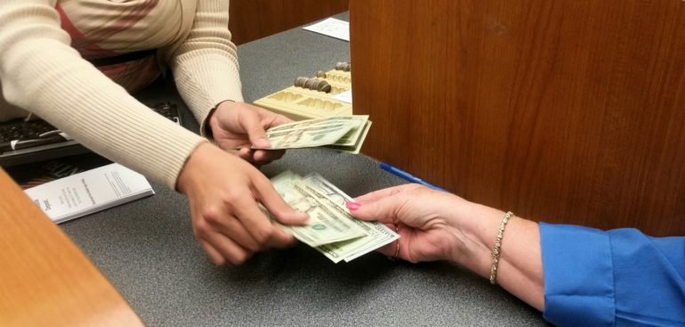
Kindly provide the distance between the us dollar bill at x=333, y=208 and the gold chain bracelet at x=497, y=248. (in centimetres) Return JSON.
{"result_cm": 16.0}

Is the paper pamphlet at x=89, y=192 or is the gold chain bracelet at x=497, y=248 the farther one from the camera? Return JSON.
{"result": "paper pamphlet"}

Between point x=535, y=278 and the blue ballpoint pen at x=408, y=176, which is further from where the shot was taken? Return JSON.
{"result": "blue ballpoint pen at x=408, y=176"}

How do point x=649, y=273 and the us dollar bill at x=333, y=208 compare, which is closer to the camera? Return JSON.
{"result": "point x=649, y=273"}

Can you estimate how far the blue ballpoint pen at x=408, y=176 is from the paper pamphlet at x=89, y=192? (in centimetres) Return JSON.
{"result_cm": 33.8}

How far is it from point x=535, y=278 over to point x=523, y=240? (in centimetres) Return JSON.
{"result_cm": 3.3}

